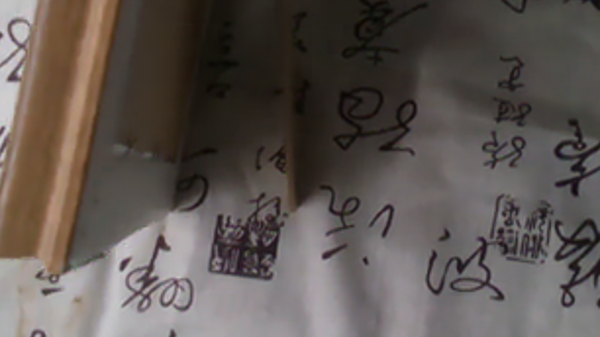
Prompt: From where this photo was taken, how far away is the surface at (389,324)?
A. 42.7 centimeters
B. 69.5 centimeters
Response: A. 42.7 centimeters

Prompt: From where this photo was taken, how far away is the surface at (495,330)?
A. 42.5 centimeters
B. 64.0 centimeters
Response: A. 42.5 centimeters

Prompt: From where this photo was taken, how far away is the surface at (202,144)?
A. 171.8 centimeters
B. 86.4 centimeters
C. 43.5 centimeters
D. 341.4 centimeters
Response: C. 43.5 centimeters

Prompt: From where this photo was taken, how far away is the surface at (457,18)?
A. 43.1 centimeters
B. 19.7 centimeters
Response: A. 43.1 centimeters

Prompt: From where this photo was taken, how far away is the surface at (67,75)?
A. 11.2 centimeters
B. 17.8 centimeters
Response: B. 17.8 centimeters

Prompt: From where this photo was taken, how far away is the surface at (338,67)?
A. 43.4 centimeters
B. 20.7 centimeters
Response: A. 43.4 centimeters

